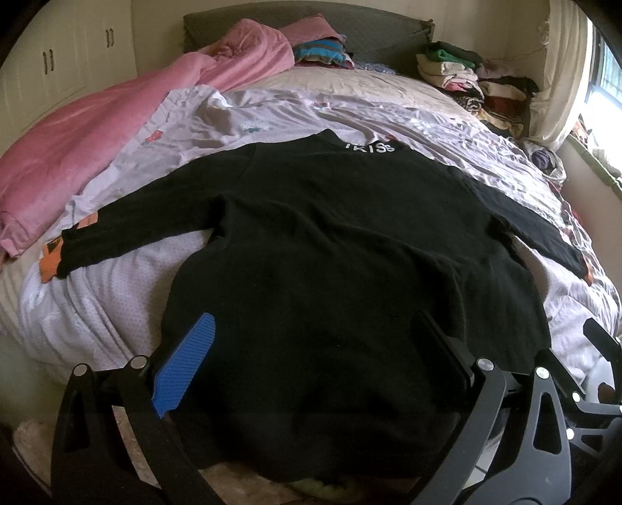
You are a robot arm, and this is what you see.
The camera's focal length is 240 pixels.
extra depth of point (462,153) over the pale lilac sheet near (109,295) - 293 millimetres.
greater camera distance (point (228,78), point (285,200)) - Point (228,78).
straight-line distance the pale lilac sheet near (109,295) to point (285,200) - 226 millimetres.
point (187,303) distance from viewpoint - 163 millimetres.
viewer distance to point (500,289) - 205 millimetres.
